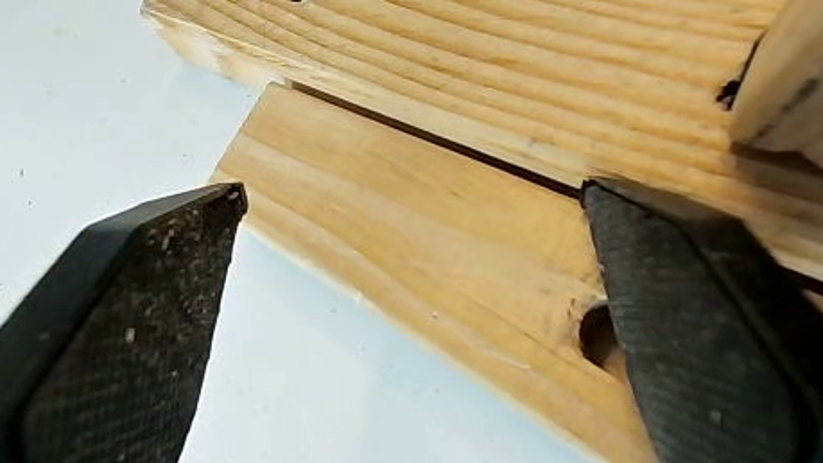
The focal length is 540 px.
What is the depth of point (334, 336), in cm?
13.0
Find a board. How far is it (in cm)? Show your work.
Pixel: (467, 252)
Endpoints: (429, 343), (532, 183)
Size in the image = √((532 - 429)² + (343 - 183)²) = 190 px
Actual size ≈ 3.6 cm
Distance = focal length · actual size / size in the image = 540 · 3.6 / 190 = 10.2 cm
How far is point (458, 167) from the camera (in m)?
0.11
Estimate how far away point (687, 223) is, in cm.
7.0
